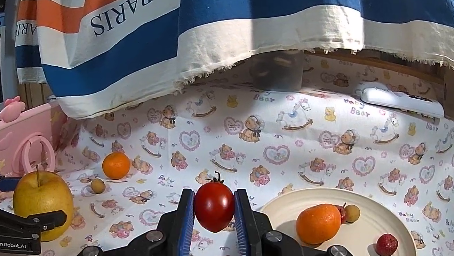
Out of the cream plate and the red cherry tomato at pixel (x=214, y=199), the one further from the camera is the cream plate.
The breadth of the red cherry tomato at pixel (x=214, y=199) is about 26 millimeters.
